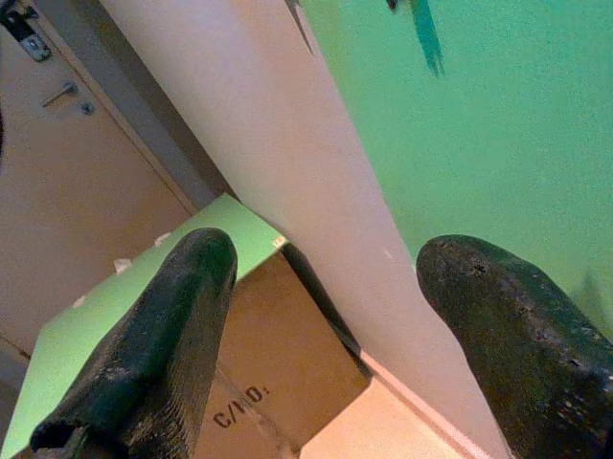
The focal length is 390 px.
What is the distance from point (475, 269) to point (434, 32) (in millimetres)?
127

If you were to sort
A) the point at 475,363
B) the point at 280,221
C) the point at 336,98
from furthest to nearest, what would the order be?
the point at 280,221 > the point at 336,98 > the point at 475,363

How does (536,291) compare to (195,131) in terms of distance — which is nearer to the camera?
(536,291)

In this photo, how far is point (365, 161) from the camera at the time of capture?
304 mm

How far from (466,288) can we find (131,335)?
0.066 m

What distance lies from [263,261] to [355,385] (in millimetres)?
411

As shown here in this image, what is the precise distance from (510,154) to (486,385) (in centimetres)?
12.4

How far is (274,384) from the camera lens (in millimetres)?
842

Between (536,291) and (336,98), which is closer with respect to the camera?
(536,291)

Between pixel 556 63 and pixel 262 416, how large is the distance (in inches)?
34.84

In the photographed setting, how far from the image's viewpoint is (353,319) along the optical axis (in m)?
0.779

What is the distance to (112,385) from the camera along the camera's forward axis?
2.16 inches

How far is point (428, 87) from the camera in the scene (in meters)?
0.188

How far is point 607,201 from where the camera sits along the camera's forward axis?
0.476ft

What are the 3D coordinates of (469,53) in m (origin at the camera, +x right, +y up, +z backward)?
(0.067, 0.071, -0.158)

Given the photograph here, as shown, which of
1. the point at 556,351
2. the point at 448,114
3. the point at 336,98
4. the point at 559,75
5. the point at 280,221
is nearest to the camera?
the point at 556,351

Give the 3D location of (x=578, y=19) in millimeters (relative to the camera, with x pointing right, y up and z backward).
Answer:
(83, 63, -118)

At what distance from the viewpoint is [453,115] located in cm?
18.5

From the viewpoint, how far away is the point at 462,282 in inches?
3.32

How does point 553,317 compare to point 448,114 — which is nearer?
point 553,317

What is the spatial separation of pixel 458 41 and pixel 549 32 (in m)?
0.038

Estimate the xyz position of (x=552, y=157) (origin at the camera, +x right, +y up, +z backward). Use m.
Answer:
(0.098, 0.027, -0.154)

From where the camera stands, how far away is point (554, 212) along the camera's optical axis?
0.555ft
